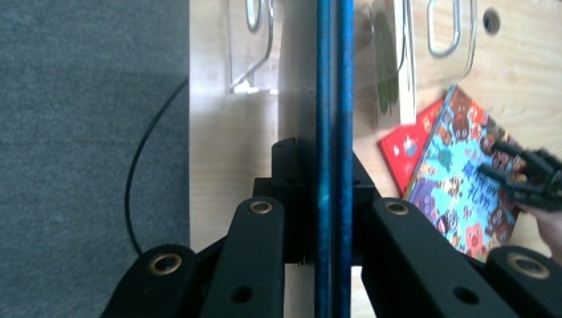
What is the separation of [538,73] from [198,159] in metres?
0.714

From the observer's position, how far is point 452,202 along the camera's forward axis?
479 mm

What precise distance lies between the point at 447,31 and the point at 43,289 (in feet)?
3.702

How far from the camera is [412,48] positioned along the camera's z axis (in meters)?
0.306

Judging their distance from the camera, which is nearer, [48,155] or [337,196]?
[337,196]

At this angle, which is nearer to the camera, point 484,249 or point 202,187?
point 202,187

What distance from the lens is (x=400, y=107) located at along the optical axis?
0.308 meters

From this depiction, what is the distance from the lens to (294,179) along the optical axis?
8.7 cm

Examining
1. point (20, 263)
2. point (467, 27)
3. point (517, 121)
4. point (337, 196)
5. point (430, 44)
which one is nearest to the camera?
point (337, 196)

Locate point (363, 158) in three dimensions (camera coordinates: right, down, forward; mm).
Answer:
(125, -1, 436)

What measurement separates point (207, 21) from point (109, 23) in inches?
28.34

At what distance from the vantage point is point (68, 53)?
0.832 meters

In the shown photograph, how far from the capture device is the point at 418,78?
375 mm

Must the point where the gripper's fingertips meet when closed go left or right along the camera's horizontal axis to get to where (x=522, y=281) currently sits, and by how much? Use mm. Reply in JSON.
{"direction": "right", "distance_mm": 35}

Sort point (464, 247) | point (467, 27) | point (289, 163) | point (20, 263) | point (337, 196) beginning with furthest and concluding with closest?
point (20, 263), point (464, 247), point (467, 27), point (289, 163), point (337, 196)

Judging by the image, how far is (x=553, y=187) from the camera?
446 millimetres

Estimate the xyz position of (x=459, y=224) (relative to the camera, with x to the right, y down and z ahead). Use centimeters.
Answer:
(30.3, 11.1, 48.6)

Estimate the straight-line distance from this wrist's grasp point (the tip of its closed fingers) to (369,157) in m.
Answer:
0.351

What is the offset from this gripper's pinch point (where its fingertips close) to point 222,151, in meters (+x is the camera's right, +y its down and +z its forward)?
(-0.083, -0.011, 0.247)

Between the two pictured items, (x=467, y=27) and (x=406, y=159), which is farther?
(x=406, y=159)

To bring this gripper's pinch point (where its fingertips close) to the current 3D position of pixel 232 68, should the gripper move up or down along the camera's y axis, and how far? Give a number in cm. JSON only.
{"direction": "up", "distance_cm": 11.6}

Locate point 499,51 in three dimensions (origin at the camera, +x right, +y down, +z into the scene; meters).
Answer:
(0.424, -0.210, 0.554)

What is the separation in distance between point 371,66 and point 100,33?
87.6cm

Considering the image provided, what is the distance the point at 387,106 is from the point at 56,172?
0.914 metres

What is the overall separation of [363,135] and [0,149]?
0.950 meters

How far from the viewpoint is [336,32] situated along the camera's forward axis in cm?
6.9

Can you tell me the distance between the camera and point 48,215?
81.6cm
